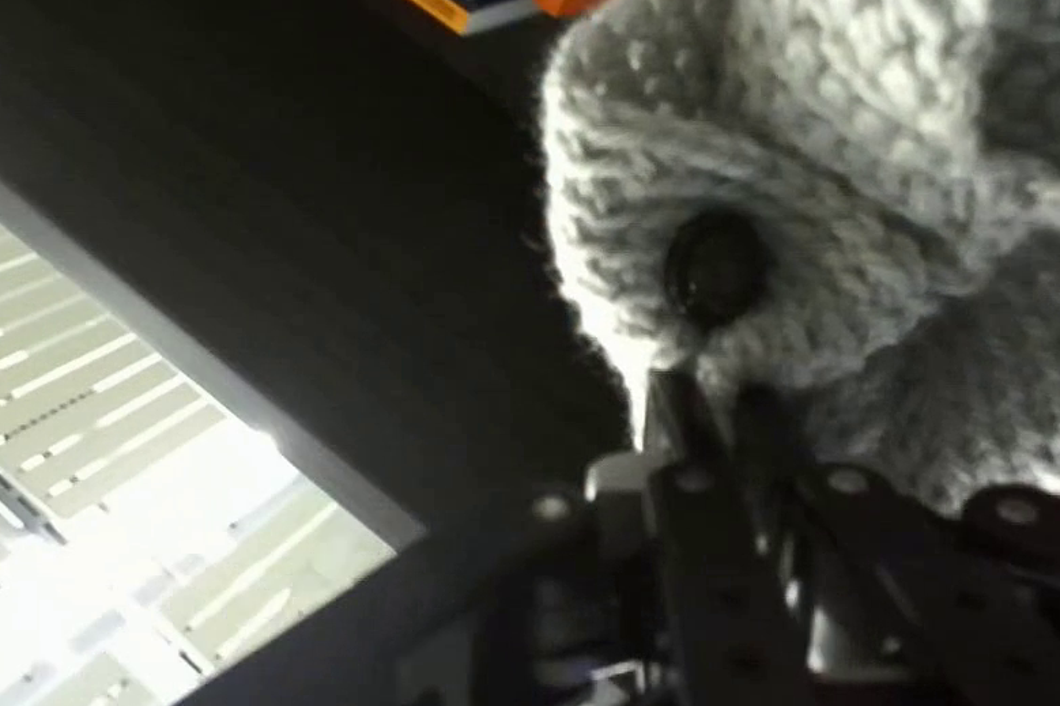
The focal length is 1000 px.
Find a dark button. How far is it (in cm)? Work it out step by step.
Location: (716, 259)
Edge pixels: (667, 297), (761, 240)
Size in pixels = √((761 - 667)² + (297 - 240)²) = 110 px
Actual size ≈ 1.6 cm
Distance = focal length × actual size / size in pixels = 1000 × 1.6 / 110 = 14.5 cm
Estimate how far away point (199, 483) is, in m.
3.930
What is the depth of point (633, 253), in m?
0.148
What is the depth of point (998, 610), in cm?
9.5
